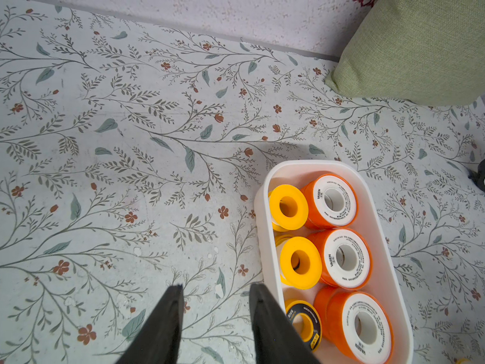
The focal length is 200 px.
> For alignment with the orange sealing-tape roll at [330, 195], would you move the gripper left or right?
right
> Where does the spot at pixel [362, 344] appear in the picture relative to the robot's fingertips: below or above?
below
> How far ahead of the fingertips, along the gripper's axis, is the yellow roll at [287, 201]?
about 179 millimetres
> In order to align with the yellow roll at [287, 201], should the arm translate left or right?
right
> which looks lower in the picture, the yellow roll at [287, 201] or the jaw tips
the jaw tips
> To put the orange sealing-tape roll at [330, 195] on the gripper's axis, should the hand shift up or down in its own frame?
down
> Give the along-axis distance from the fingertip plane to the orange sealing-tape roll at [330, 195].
about 193 millimetres
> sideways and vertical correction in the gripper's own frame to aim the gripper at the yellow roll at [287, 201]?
right by 92 millimetres, down by 66 millimetres
